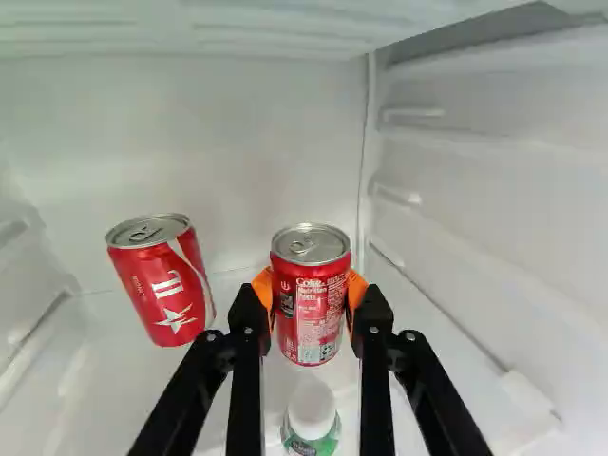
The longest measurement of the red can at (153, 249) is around 10.3 cm.
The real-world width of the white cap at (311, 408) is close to 3.9 cm.
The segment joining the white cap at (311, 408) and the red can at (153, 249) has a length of 17.7 cm.
